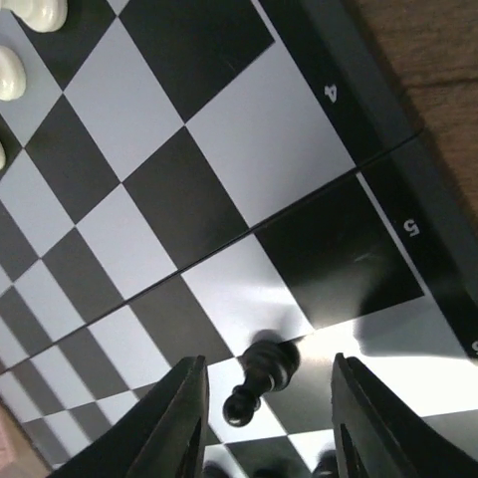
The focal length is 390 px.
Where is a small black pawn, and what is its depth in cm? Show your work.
Pixel: (270, 363)
Edge pixels: (223, 409), (291, 344)
Size in pixels = sqrt((291 - 223)**2 + (409 - 344)**2) = 94 px
Real size ~ 2.6 cm
Distance from the camera = focal length * real size / size in pixels = 390 * 2.6 / 94 = 10.8 cm
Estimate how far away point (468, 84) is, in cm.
8.3
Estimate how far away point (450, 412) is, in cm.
9.6
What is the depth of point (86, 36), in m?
0.104
